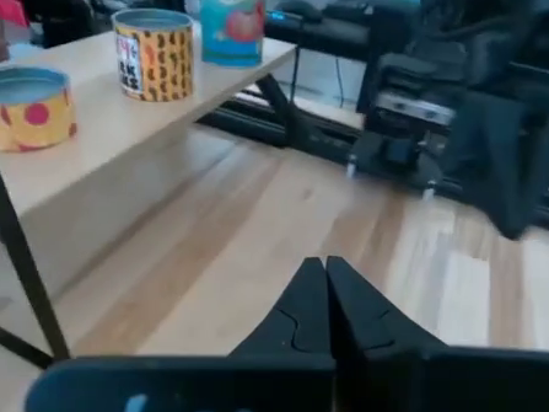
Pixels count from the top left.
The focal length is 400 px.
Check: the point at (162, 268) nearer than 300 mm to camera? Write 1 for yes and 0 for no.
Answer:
0
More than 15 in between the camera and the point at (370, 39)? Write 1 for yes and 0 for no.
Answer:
1
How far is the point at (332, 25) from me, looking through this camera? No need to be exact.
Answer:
Approx. 92 cm
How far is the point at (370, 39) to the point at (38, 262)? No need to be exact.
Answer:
Approx. 81 cm
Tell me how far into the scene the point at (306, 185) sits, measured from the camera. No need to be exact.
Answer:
Approx. 52 cm
